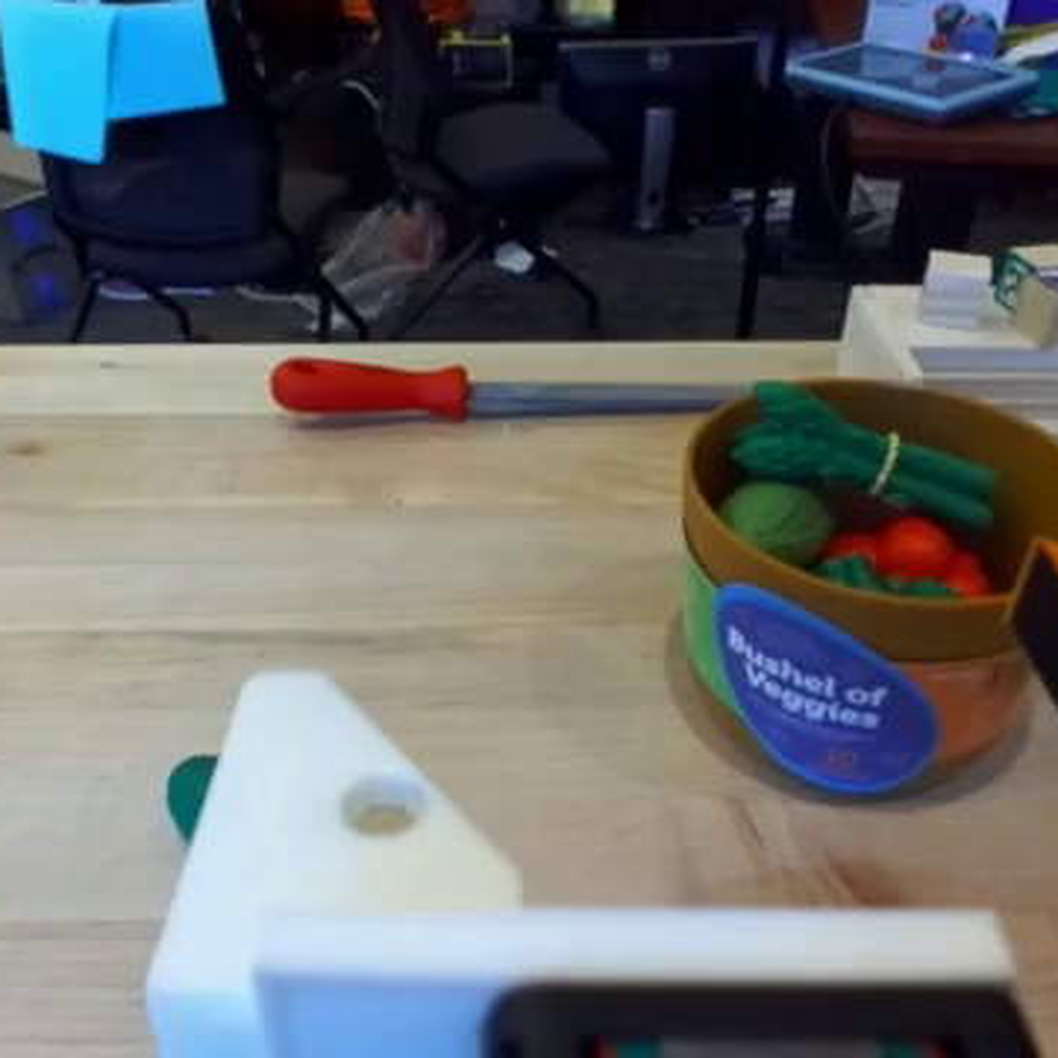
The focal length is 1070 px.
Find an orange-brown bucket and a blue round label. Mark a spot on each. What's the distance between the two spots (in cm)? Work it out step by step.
Orange-brown bucket: at (938, 645), depth ≈ 31.4 cm
Blue round label: at (839, 718), depth ≈ 34.2 cm
Offset in the image plane ≈ 3.3 cm
Depth offset = 34.2 - 31.4 = 2.8 cm
Total distance = √(offset in the image plane² + depth offset²) = √(3.3² + 2.8²) = 4.3 cm
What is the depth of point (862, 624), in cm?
31.4
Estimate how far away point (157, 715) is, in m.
0.407
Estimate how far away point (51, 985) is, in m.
0.317
